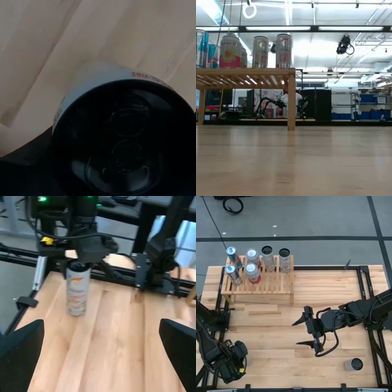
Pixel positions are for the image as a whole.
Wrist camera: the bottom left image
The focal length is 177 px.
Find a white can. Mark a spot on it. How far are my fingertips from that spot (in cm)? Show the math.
Where the fingertips would meet: pixel (104, 324), depth ~ 10.9 cm
White can: pixel (76, 291), depth ~ 44.1 cm
Ahead = object depth - fingertip depth = 44.1 - 10.9 = 33.2 cm
Right of the fingertips ~ -3.5 cm
Down from the fingertips ~ -2.6 cm
Total distance = sqrt(ahead**2 + right**2 + down**2) = sqrt(33.2**2 + (-3.5)**2 + (-2.6)**2) = 33.5 cm
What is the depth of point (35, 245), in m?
2.233
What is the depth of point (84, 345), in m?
0.440
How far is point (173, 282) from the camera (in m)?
0.605
